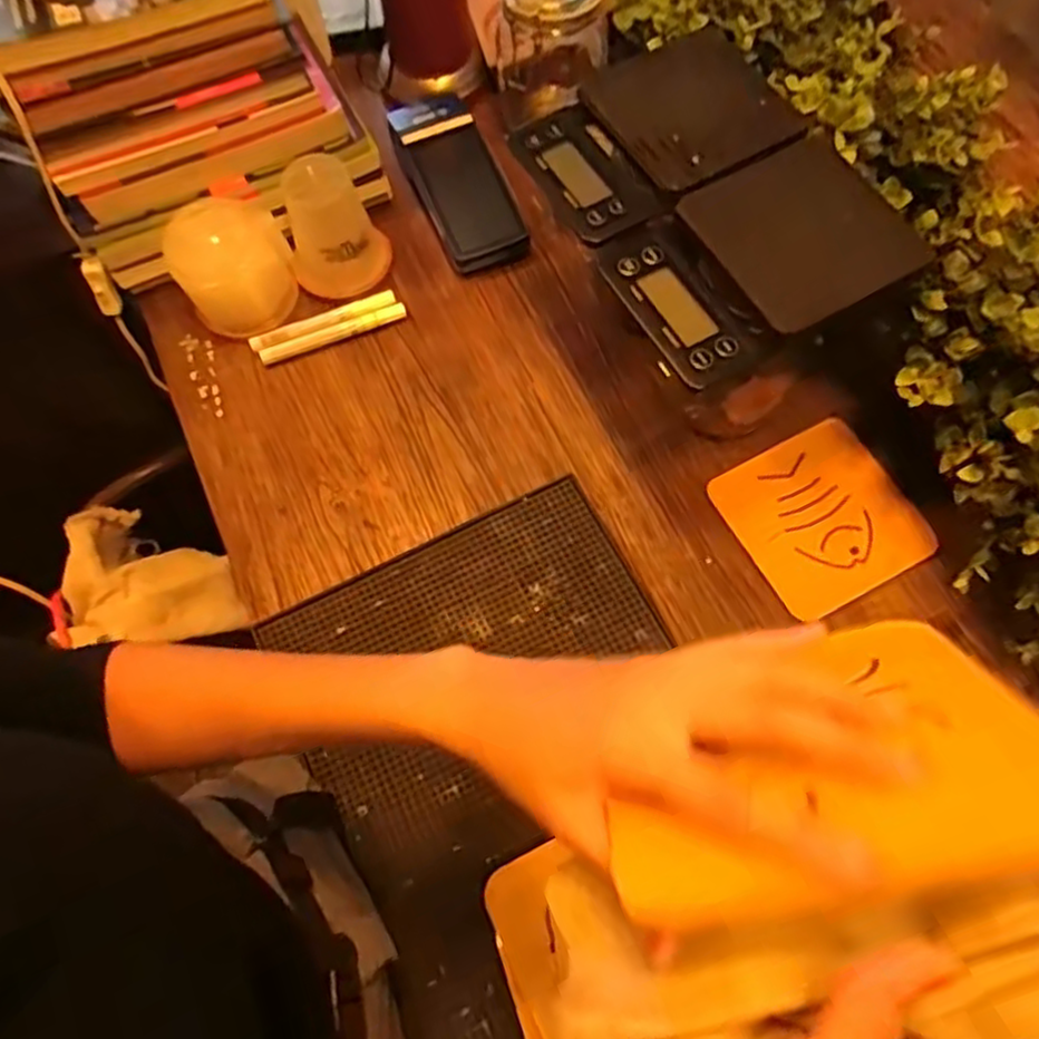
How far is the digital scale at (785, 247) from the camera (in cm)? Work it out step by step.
Edges: (643, 331), (875, 191)
Physical size ≈ 18.7 cm
Size in the image = sqrt((875 - 643)^2 + (331 - 191)^2) = 271 px
Focal length ≈ 740 px
Distance = focal length * physical size / size in the image = 740 * 18.7 / 271 = 51.1 cm
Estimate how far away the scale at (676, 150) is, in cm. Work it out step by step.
Edges: (545, 194), (763, 77)
Physical size ≈ 18.7 cm
Size in the image = sqrt((763 - 545)^2 + (194 - 77)^2) = 247 px
Distance = focal length * physical size / size in the image = 740 * 18.7 / 247 = 56.0 cm
